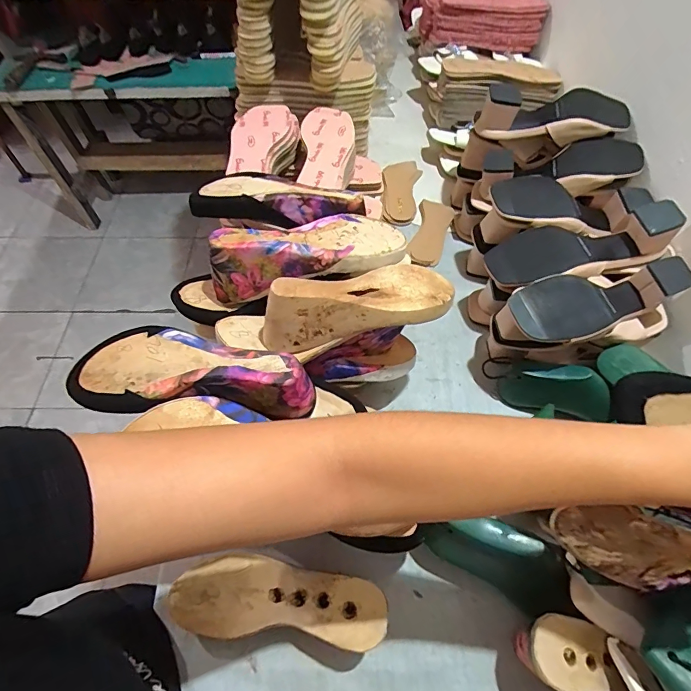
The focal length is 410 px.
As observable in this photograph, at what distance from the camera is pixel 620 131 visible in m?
0.66

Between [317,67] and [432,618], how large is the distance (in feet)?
2.66

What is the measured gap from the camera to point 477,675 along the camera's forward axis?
44.2 centimetres

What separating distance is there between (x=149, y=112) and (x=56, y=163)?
487 mm

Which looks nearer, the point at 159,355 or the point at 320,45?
the point at 159,355

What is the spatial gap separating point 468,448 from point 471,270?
57.0 cm

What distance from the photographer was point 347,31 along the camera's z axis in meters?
0.68

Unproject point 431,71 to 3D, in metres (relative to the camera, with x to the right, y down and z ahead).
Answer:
(0.207, -0.656, 0.983)

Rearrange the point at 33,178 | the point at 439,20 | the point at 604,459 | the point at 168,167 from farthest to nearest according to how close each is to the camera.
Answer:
the point at 33,178 > the point at 168,167 > the point at 439,20 > the point at 604,459

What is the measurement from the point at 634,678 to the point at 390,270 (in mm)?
456

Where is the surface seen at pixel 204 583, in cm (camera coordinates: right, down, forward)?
(-15.9, 26.9, 46.5)

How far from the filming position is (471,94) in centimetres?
84.9

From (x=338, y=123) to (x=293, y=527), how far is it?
25.22 inches

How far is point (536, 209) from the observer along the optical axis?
62.1 centimetres

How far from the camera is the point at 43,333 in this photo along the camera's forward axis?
5.262ft

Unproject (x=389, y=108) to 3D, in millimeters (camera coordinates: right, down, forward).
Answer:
(106, -574, 995)

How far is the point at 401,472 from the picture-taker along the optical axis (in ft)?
0.78

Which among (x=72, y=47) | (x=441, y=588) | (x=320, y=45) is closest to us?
(x=441, y=588)

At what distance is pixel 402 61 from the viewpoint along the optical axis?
1.00 m

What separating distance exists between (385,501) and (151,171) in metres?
2.13

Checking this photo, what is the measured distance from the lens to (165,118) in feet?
6.55

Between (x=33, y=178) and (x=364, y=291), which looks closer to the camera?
(x=364, y=291)

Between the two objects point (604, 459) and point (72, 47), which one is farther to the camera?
point (72, 47)
